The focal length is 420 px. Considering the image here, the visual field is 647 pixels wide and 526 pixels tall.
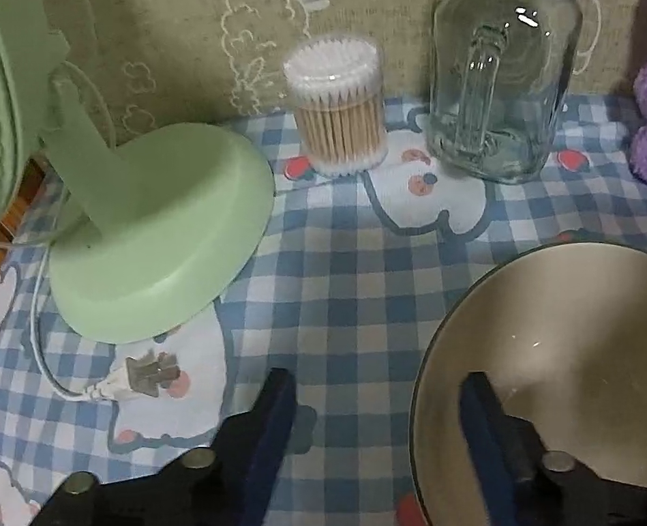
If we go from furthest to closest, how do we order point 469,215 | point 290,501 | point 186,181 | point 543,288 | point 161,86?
point 161,86, point 186,181, point 469,215, point 290,501, point 543,288

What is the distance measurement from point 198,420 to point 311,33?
0.243 meters

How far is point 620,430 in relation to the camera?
117mm

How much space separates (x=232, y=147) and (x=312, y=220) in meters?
0.078

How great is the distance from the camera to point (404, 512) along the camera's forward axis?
0.148 metres

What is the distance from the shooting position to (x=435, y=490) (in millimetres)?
96

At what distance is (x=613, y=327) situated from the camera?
125 millimetres

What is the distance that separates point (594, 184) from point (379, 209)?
139mm

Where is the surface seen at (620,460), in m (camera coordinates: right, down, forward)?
(0.107, 0.073, 0.113)

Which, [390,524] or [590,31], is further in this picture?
[590,31]

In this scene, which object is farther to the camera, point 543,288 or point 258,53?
point 258,53

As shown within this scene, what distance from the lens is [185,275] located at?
0.716 ft

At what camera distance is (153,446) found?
0.599 feet

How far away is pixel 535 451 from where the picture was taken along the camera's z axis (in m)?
0.072

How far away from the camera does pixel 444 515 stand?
0.093 meters

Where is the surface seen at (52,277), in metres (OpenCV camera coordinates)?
(-0.183, 0.008, 0.240)

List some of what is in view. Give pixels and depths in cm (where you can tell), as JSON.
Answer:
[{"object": "plate", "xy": [588, 408], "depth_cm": 12.8}, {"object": "tablecloth", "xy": [356, 271], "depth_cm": 21.7}, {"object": "cotton swab tub", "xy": [339, 101], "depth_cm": 21.3}, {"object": "glass jar", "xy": [500, 67]}]

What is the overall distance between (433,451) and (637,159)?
0.238 m
